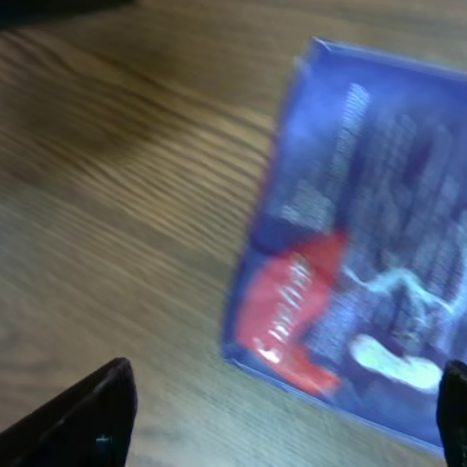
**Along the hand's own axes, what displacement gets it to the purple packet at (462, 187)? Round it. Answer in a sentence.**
The TCP reaches the purple packet at (462, 187) after a tool-frame translation of 5 centimeters right, 3 centimeters up and 5 centimeters forward.

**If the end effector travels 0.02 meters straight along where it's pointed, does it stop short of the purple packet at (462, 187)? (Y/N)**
Y

